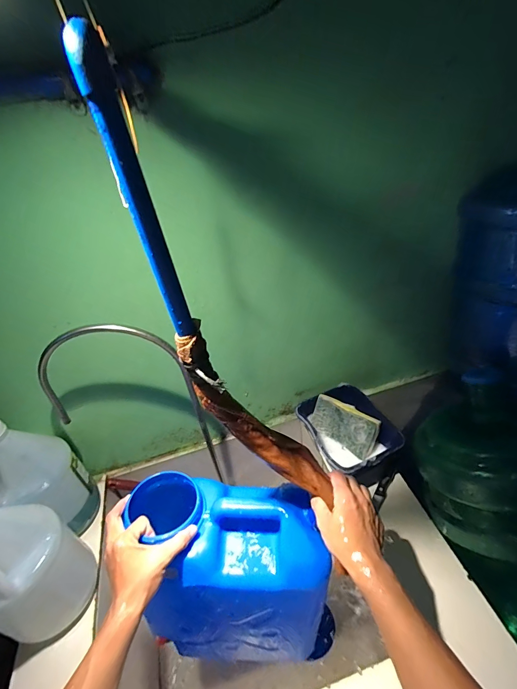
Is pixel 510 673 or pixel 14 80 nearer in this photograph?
pixel 14 80

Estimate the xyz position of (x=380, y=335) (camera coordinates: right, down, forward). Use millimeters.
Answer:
(296, -23, 829)

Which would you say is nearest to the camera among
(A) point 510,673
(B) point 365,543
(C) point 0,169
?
(C) point 0,169

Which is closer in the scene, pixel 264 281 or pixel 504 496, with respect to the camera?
pixel 504 496

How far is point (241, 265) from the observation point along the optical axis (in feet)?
2.114

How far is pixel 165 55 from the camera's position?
41.5 centimetres

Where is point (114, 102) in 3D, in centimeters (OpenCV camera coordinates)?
(-10.4, -17.4, 24.5)

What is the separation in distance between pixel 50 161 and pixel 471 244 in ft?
2.196

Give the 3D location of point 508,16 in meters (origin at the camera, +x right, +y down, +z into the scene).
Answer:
(0.356, -0.467, 0.485)

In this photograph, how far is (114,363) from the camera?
0.639 m

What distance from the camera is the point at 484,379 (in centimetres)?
57.6

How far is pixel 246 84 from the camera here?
1.607 ft

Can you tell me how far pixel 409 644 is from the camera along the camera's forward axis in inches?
13.45

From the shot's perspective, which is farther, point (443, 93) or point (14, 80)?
point (443, 93)

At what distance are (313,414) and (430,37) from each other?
699 mm

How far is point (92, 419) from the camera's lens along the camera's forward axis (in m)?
0.741

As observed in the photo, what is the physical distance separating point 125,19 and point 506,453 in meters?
0.784

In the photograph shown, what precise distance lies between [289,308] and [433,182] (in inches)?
14.23

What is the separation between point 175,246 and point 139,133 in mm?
166

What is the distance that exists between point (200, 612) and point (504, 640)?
0.468 m

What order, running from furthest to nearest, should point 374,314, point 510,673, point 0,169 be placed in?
point 374,314 → point 510,673 → point 0,169

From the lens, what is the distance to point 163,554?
46.9 cm

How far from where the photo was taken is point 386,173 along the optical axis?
2.101 ft
